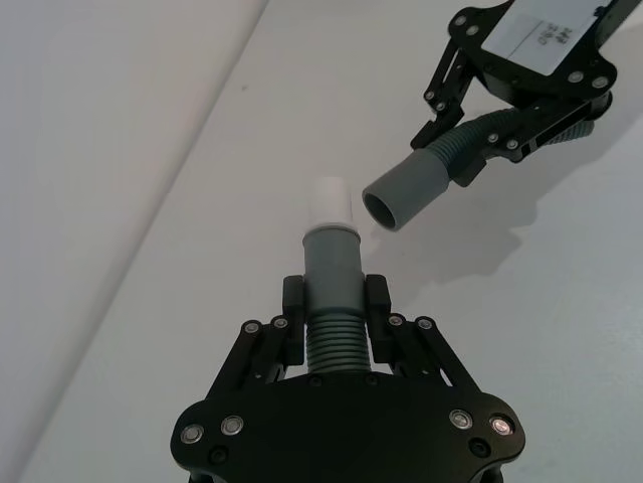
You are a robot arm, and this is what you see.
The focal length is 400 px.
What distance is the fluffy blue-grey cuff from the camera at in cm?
I don't see any fluffy blue-grey cuff in this image.
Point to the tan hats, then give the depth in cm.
I don't see the tan hats anywhere in the frame.
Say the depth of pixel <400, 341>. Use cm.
14.0 cm.
